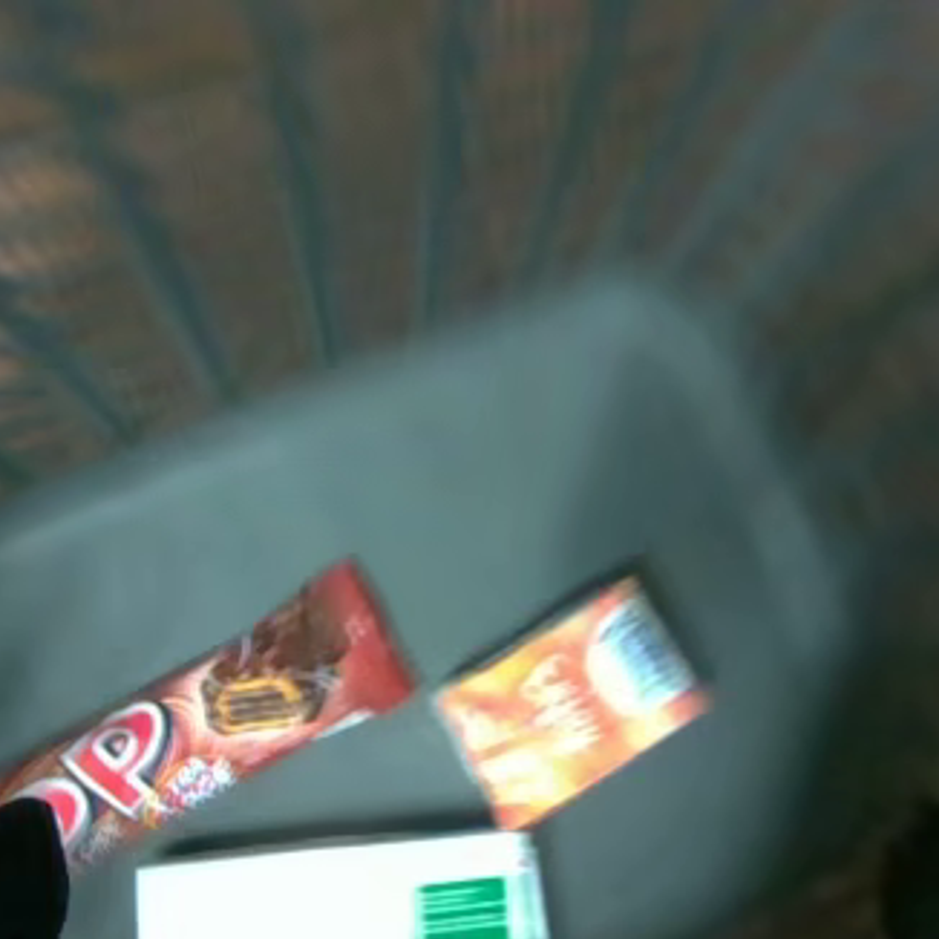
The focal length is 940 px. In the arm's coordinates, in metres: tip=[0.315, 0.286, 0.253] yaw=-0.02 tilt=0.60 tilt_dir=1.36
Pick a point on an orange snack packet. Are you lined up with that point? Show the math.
Orange snack packet: at (586, 692)
Where the gripper would land if lowered straight down: (379, 708)
Offset right in the image ≈ 0.066 m
Offset up in the image ≈ 0.007 m
Image right, in the arm's axes = (cos(yaw), sin(yaw)) = (cos(-0.02), sin(-0.02)) = (1.000, -0.020)
Image up, in the arm's axes = (-sin(yaw), cos(yaw)) = (0.020, 1.000)
Move = offset right * image right + offset up * image up = 0.066 * (1.000, -0.020) + 0.007 * (0.020, 1.000) = (0.066, 0.006) m
Target = tip + move = (0.315, 0.286) + (0.066, 0.006) = (0.381, 0.292) m
Distance to move = sqrt(0.066^2 + 0.006^2) = 0.066 m
Lined up (within 0.02 m)? 0.066 >= 0.02, so no
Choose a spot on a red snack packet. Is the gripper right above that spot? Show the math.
Red snack packet: at (309, 672)
Where the gripper would land if lowered straight down: (379, 708)
Offset right in the image ≈ -0.023 m
Offset up in the image ≈ 0.013 m
Image right, in the arm's axes = (cos(yaw), sin(yaw)) = (cos(-0.02), sin(-0.02)) = (1.000, -0.020)
Image up, in the arm's axes = (-sin(yaw), cos(yaw)) = (0.020, 1.000)
Move = offset right * image right + offset up * image up = -0.023 * (1.000, -0.020) + 0.013 * (0.020, 1.000) = (-0.023, 0.013) m
Target = tip + move = (0.315, 0.286) + (-0.023, 0.013) = (0.292, 0.299) m
Distance to move = sqrt((-0.023)^2 + 0.013^2) = 0.026 m
Lined up (within 0.02 m)? 0.026 >= 0.02, so no
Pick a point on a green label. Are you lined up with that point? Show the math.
Green label: at (465, 926)
Where the gripper would land if lowered straight down: (379, 708)
Offset right in the image ≈ 0.028 m
Offset up in the image ≈ -0.067 m
Image right, in the arm's axes = (cos(yaw), sin(yaw)) = (cos(-0.02), sin(-0.02)) = (1.000, -0.020)
Image up, in the arm's axes = (-sin(yaw), cos(yaw)) = (0.020, 1.000)
Move = offset right * image right + offset up * image up = 0.028 * (1.000, -0.020) + (-0.067) * (0.020, 1.000) = (0.027, -0.068) m
Target = tip + move = (0.315, 0.286) + (0.027, -0.068) = (0.342, 0.218) m
Distance to move = sqrt(0.027^2 + (-0.068)^2) = 0.073 m
Lined up (within 0.02 m)? 0.073 >= 0.02, so no
